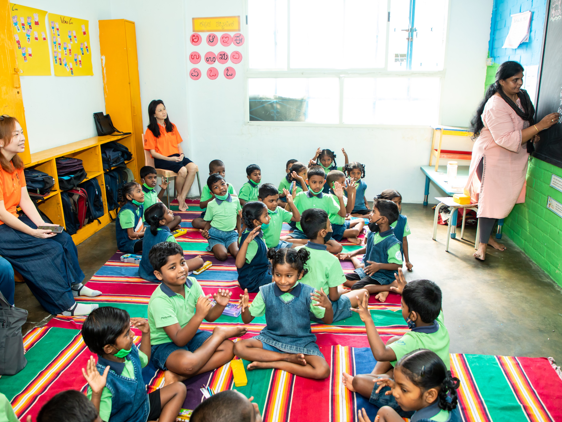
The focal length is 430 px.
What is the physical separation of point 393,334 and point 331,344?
425mm

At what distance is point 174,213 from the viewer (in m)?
5.44

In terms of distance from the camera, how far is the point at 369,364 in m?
2.50

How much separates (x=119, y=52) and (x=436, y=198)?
14.5ft

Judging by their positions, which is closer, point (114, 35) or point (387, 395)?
point (387, 395)

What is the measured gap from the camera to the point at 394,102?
588cm

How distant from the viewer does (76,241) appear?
4.51m

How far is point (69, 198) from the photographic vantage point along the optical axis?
14.3 ft

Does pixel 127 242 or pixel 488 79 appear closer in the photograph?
pixel 127 242

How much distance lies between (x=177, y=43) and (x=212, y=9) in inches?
25.6

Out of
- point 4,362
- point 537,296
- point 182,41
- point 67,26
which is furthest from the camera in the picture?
point 182,41

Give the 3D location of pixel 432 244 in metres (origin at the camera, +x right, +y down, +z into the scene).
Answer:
(1.56, 0.35, 4.40)

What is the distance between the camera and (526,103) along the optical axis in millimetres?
3828

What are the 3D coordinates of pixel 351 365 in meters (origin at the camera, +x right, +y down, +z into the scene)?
(0.41, 0.90, 2.50)

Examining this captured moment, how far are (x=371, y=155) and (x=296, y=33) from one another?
1.94 m

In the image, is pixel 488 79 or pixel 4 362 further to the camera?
pixel 488 79

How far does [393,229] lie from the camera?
10.9 ft

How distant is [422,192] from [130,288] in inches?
162

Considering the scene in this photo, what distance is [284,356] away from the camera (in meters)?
2.41

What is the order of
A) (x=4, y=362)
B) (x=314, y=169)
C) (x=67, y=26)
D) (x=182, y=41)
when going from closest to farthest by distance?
1. (x=4, y=362)
2. (x=314, y=169)
3. (x=67, y=26)
4. (x=182, y=41)

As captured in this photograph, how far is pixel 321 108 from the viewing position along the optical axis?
6025mm

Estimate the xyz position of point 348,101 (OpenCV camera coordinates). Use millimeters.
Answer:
(940, -1506, 5943)

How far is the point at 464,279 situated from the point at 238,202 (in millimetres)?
2174
